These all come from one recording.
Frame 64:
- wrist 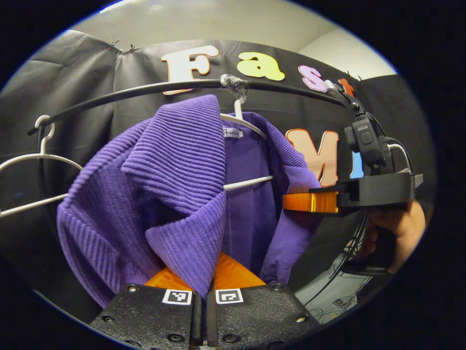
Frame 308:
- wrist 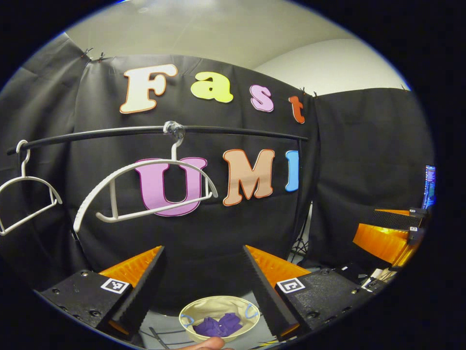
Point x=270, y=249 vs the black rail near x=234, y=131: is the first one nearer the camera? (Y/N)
N
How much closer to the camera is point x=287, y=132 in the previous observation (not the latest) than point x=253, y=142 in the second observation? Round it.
0.10 m
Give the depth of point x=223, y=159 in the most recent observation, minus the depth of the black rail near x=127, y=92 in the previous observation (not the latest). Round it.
0.43 m
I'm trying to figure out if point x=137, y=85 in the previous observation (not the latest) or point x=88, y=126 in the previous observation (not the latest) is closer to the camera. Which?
point x=88, y=126 in the previous observation (not the latest)
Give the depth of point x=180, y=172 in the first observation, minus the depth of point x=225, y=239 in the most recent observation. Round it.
-0.50 m
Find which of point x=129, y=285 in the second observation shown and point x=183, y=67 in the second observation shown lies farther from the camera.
point x=183, y=67 in the second observation shown
